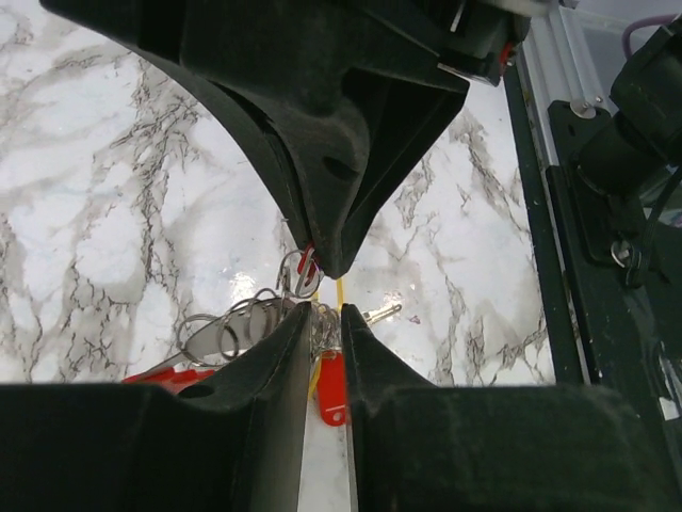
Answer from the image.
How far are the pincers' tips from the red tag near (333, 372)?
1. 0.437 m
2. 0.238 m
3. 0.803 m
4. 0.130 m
4.
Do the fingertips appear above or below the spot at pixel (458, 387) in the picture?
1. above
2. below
1.
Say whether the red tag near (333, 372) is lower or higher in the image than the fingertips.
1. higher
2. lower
2.
